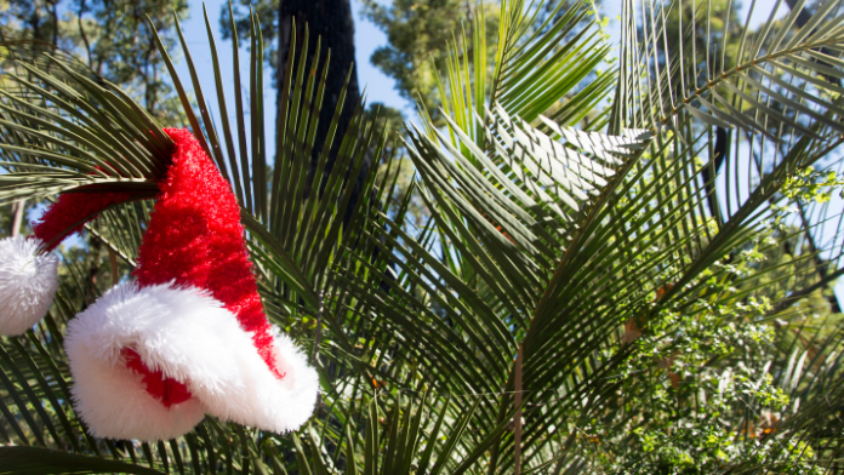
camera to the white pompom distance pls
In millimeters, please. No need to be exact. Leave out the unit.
730
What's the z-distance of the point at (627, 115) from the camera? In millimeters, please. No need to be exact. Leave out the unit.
827
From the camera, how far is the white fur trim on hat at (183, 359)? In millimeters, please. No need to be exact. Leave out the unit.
603
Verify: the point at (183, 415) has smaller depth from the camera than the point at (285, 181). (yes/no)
Yes
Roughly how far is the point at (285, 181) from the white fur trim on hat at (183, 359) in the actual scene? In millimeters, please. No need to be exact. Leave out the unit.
430
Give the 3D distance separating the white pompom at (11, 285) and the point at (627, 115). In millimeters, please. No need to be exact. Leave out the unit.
712
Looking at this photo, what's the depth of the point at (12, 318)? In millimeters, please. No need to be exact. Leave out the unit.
733
